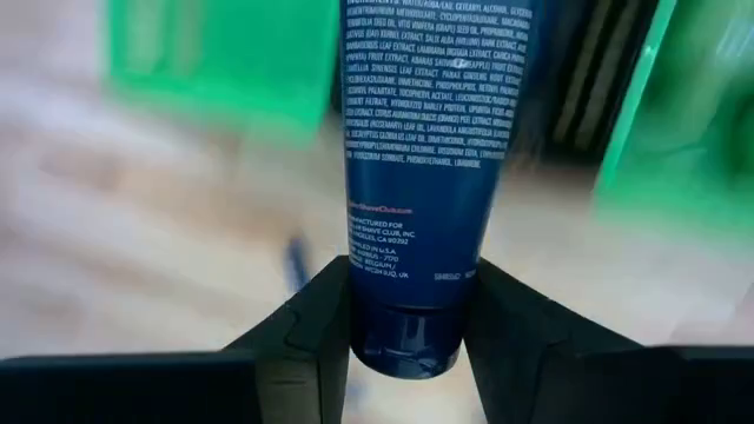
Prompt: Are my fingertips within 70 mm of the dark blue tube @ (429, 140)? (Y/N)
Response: Y.

